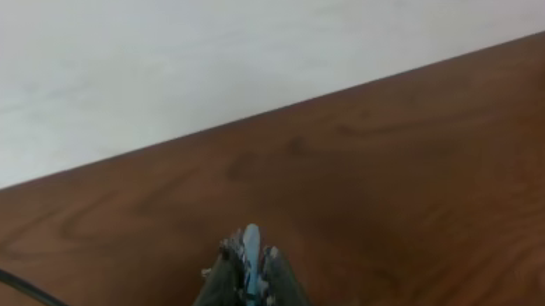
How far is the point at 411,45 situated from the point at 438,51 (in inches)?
2.10

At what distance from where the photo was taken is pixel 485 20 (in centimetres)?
68.6

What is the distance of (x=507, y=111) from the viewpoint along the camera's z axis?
2.147 ft

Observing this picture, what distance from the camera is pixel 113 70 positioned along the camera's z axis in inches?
22.16

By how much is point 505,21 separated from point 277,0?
1.229 ft

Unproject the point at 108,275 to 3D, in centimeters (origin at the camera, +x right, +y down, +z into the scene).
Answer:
(-20.5, 15.2, 55.8)

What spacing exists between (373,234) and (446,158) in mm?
151

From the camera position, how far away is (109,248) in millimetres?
581

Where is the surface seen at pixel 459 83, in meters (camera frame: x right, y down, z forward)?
(0.279, -0.106, 0.696)

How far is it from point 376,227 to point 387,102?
21.0 centimetres

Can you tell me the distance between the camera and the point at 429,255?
21.10 inches

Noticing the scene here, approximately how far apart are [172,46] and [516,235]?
0.46 meters

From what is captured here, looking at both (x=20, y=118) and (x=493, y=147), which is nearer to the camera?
(x=20, y=118)

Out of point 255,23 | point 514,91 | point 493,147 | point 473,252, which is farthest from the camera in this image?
point 514,91

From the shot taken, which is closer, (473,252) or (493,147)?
(473,252)

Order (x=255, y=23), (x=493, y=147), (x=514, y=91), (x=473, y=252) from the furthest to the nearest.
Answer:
1. (x=514, y=91)
2. (x=493, y=147)
3. (x=255, y=23)
4. (x=473, y=252)

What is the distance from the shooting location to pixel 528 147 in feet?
2.01

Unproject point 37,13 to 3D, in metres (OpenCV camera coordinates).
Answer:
(-0.262, -0.155, 0.477)

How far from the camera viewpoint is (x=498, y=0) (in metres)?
0.66

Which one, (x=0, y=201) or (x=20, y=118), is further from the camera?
(x=0, y=201)

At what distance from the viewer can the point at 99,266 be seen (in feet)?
1.86

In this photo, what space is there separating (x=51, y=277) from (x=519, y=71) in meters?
0.72

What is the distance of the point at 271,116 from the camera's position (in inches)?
27.28
